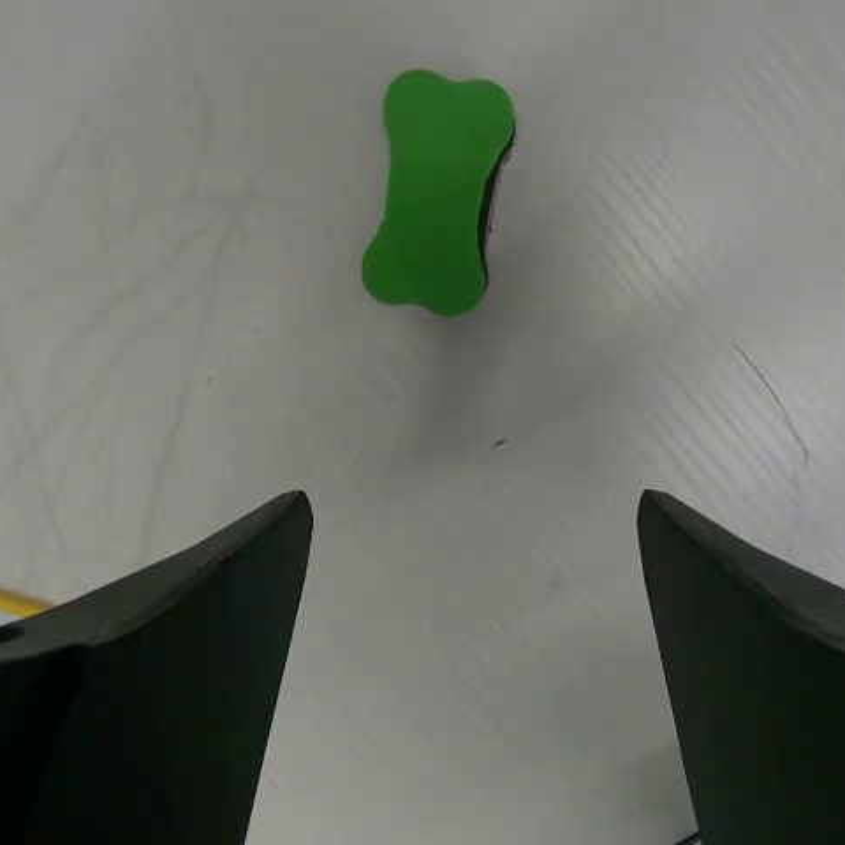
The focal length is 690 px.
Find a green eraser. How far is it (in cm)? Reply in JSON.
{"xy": [449, 127], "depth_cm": 21.1}
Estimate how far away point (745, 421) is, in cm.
23.7
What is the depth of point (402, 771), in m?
0.292
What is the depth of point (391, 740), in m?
0.288
